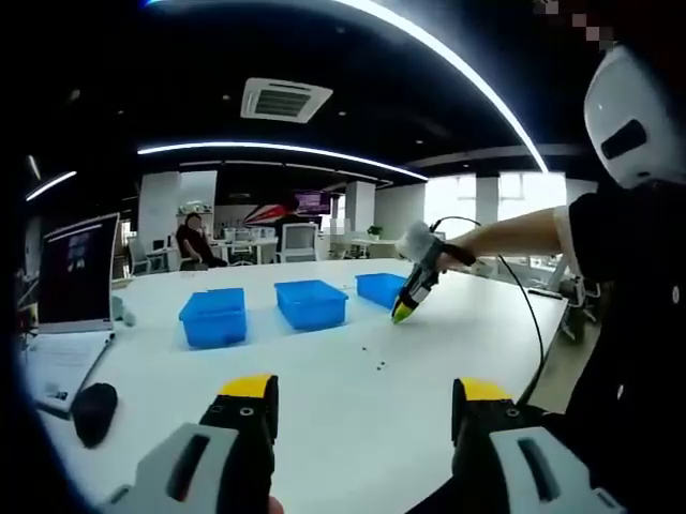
Assess if the point at (345, 382) is at a larger distance from the camera than the point at (432, 259).
No
Give an estimate of the distance between the point at (436, 452) and the point at (245, 133). Report lengths in millimeters. No need to be exact.
3931 mm
Is it the case that the point at (436, 452) is closer to the camera than the point at (240, 223)?
Yes
